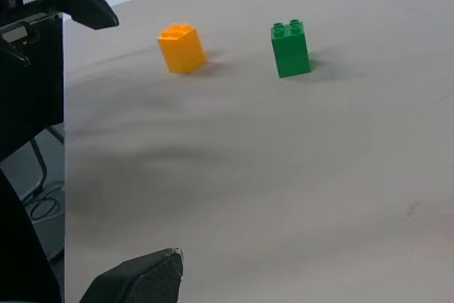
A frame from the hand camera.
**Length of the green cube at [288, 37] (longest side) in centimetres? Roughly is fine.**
I'd guess 4 cm.

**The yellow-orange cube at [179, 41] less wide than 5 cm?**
Yes

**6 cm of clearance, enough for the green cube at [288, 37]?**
Yes

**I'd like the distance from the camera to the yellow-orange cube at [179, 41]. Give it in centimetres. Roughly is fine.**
The depth is 42 cm.

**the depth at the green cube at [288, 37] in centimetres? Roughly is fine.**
I'd estimate 37 cm.

